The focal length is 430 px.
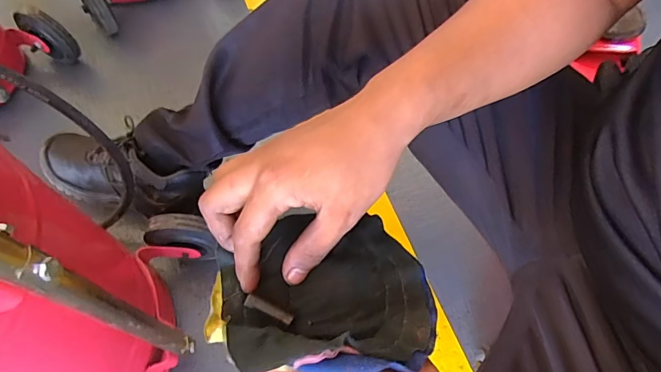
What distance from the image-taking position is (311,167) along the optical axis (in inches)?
10.43

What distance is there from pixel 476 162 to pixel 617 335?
19.6 centimetres

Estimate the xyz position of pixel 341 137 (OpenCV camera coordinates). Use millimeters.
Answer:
(7, -31, 272)

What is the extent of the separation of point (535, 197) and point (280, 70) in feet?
1.098

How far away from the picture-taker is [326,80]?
0.519 metres

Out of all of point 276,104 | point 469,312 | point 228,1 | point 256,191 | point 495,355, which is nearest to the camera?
point 256,191

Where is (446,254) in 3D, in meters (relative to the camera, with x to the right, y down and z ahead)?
(0.183, 0.109, 0.686)

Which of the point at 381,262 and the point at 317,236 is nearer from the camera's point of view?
the point at 317,236

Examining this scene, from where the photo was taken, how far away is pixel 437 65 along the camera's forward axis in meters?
0.291

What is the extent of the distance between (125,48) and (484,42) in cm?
89.0

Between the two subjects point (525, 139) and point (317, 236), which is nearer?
point (317, 236)

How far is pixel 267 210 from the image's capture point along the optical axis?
10.64 inches

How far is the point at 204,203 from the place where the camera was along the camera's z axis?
0.960 feet

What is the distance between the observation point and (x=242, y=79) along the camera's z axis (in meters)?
0.569

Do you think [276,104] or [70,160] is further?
[70,160]

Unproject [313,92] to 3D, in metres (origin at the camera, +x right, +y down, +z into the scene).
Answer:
(-0.022, -0.118, 0.545)

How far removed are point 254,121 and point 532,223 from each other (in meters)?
0.361

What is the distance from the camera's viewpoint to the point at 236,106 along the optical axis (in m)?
0.576

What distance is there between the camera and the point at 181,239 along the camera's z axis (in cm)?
60.0

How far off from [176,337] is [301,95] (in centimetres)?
33.7

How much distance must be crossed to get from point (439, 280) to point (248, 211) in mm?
470

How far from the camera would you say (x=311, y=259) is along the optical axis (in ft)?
0.956

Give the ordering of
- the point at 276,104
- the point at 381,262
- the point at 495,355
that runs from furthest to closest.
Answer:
the point at 276,104
the point at 495,355
the point at 381,262
